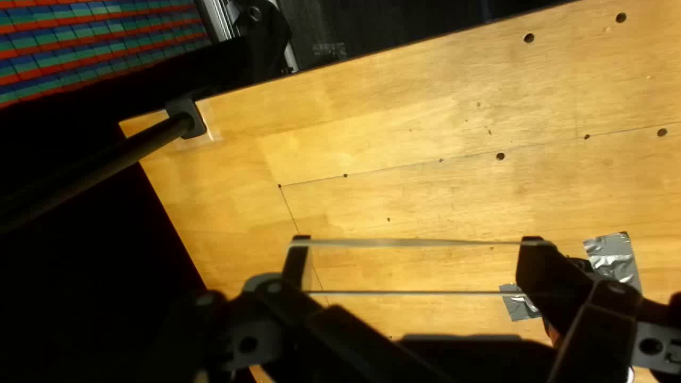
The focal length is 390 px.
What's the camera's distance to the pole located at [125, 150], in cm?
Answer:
That's 42.8 centimetres.
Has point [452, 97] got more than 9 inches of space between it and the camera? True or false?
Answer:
true
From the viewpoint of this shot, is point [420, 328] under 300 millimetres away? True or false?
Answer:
false
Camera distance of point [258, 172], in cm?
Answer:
The camera is 56.6 centimetres from point [258, 172].
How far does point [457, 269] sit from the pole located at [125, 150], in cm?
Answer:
They're about 45.1 centimetres apart.
